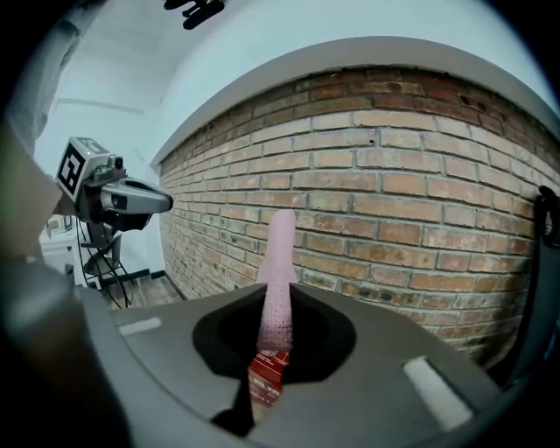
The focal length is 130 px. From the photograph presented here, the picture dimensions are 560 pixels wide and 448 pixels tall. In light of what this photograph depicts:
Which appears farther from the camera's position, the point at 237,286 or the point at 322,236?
the point at 237,286

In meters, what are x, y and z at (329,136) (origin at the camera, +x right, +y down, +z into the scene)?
(0.137, -0.237, 0.324)

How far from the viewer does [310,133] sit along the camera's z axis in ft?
1.148

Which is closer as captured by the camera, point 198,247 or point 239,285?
point 239,285

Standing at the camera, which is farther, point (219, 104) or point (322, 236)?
point (219, 104)

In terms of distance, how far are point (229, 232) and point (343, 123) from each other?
0.575m

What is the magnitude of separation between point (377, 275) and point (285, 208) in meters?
0.325

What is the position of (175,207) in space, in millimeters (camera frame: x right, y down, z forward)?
(-877, -100, 927)

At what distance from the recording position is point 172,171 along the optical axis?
3.139ft

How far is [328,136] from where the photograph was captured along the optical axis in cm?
32.5

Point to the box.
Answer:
[268,375]

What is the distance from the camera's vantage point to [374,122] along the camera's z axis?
258 millimetres

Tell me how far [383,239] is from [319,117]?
38.4cm

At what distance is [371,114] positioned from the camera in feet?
0.843

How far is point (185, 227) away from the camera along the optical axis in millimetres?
821

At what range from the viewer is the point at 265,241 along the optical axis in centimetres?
46.1

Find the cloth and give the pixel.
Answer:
(276, 270)

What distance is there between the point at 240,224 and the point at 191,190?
20.09 inches

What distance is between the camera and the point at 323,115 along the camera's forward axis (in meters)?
0.324
